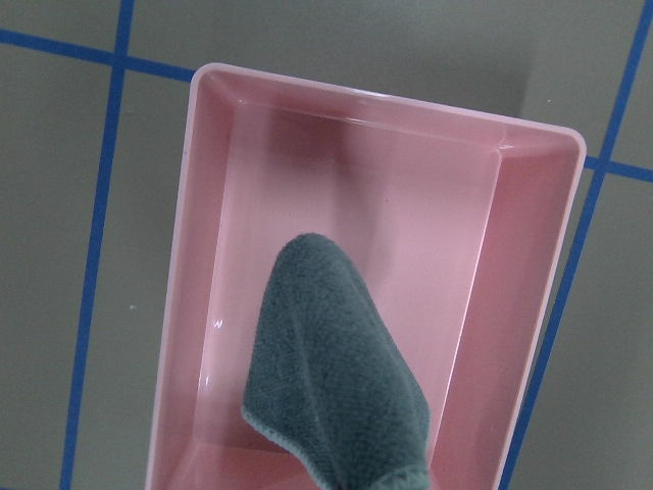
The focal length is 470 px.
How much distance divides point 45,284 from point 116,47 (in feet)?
0.673

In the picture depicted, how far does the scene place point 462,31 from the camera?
378 mm

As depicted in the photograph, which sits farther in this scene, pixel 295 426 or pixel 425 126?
pixel 425 126

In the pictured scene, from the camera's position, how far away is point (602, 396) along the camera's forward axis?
1.462ft

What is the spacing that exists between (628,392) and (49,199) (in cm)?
54.7

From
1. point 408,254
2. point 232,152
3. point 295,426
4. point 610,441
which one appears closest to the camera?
point 295,426

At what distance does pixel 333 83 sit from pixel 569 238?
0.246 meters

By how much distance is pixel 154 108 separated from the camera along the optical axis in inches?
14.89

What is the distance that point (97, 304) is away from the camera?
1.331 ft

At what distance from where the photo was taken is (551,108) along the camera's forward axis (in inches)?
15.45

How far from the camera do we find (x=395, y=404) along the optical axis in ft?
0.552

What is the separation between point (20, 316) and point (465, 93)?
421 mm

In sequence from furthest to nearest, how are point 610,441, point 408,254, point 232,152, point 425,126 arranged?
point 610,441, point 408,254, point 232,152, point 425,126

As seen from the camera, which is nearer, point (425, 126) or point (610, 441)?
point (425, 126)

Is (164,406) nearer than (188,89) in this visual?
Yes

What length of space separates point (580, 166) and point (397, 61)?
0.541 ft

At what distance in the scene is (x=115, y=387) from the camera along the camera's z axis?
16.55 inches

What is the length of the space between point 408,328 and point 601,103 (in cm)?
25.0

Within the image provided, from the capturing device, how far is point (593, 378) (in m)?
0.442

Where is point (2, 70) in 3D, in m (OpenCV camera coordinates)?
(-0.255, -0.135, 0.368)

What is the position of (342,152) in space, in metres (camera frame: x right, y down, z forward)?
(0.012, -0.075, 0.390)

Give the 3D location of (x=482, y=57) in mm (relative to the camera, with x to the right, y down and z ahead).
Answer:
(125, -151, 383)

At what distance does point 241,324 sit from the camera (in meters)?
0.411
